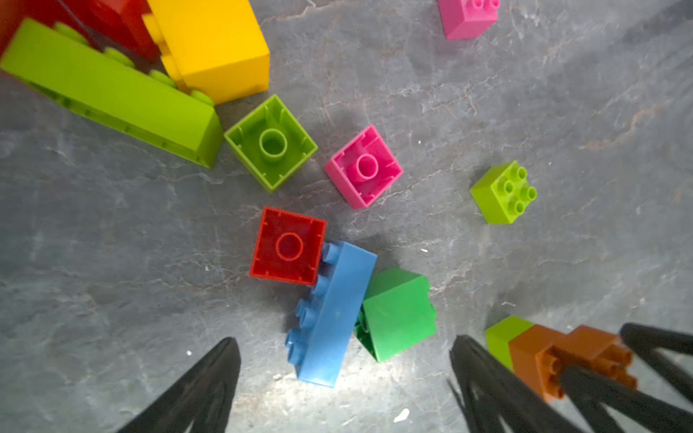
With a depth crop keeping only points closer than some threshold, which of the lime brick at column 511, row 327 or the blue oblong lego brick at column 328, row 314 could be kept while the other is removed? the blue oblong lego brick
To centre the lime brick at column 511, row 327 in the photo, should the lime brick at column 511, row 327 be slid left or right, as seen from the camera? left
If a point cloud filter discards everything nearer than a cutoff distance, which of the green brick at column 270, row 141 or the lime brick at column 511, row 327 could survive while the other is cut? the lime brick
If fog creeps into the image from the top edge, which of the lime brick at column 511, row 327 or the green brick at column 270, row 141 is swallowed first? the green brick
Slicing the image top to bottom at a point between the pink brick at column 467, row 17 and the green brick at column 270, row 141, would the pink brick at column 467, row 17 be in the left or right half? right
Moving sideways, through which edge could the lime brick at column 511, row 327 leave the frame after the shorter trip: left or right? right
